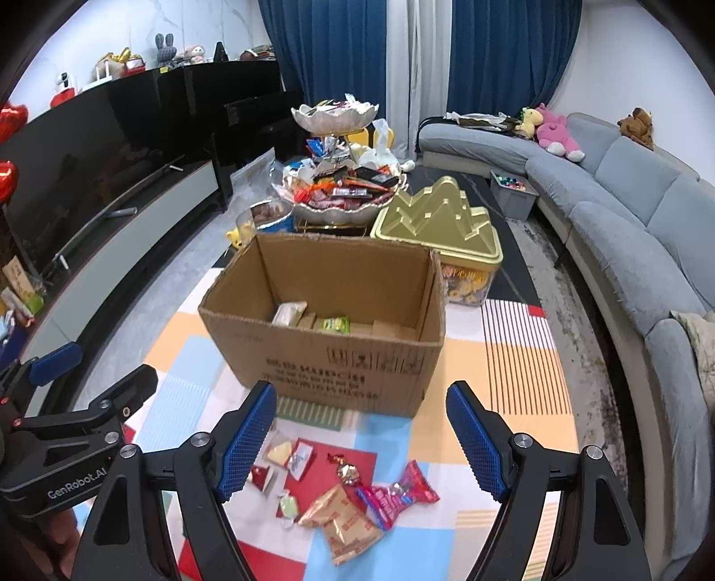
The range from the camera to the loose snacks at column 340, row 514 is 21 centimeters.
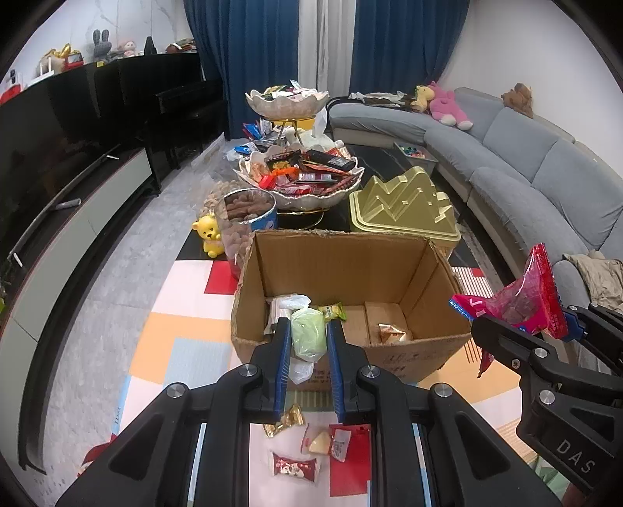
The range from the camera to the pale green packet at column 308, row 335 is 12 centimeters.
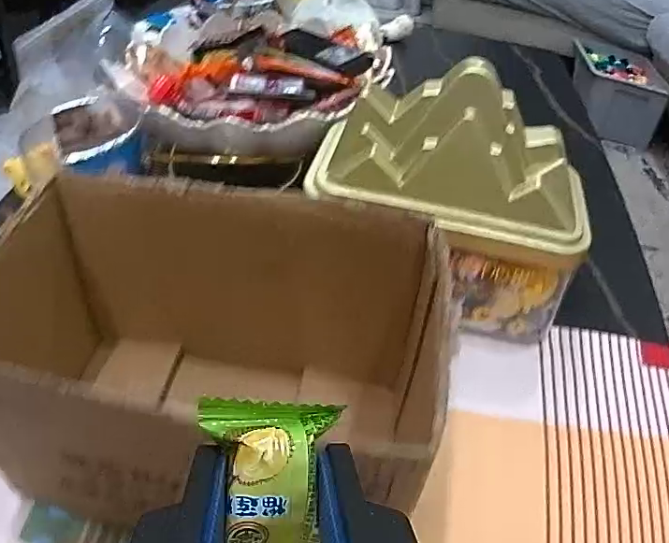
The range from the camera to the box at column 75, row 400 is 21 centimeters.
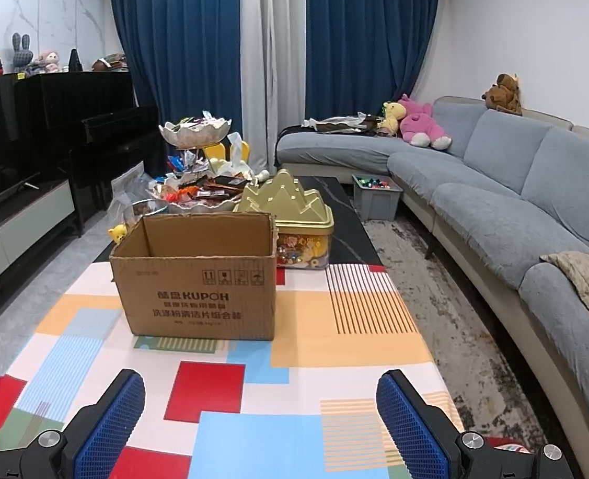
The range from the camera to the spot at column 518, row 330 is 81 centimeters.
